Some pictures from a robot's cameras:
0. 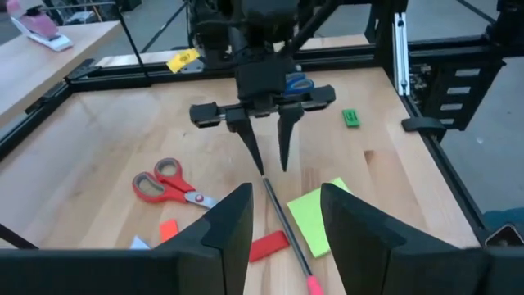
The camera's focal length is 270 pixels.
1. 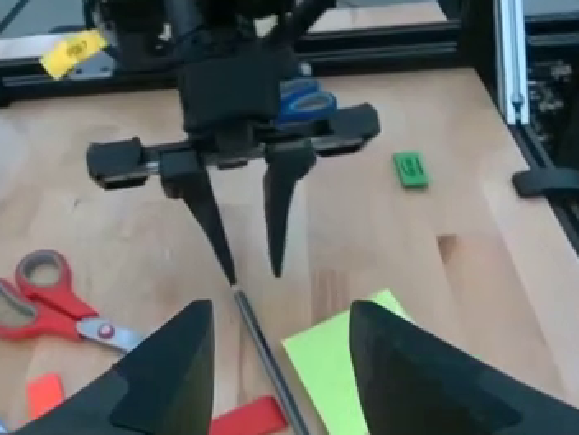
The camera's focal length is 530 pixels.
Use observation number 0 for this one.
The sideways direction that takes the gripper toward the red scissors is left.
